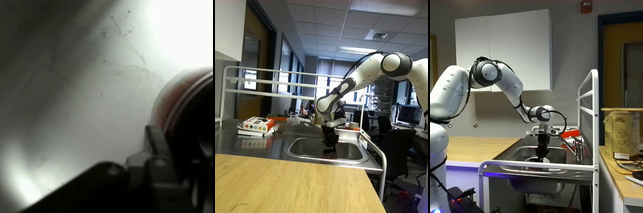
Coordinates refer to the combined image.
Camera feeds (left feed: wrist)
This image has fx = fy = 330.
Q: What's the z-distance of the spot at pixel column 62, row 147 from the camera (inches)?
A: Somewhere near 11.8 inches.
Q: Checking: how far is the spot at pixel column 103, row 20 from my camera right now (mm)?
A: Around 294 millimetres.
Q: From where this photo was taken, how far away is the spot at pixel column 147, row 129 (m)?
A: The spot at pixel column 147, row 129 sits about 0.165 metres away.
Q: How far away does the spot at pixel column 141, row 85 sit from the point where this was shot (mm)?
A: About 289 millimetres.
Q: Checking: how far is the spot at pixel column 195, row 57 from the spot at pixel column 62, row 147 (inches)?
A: My estimate is 5.5 inches.
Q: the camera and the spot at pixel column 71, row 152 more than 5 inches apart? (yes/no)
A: Yes.
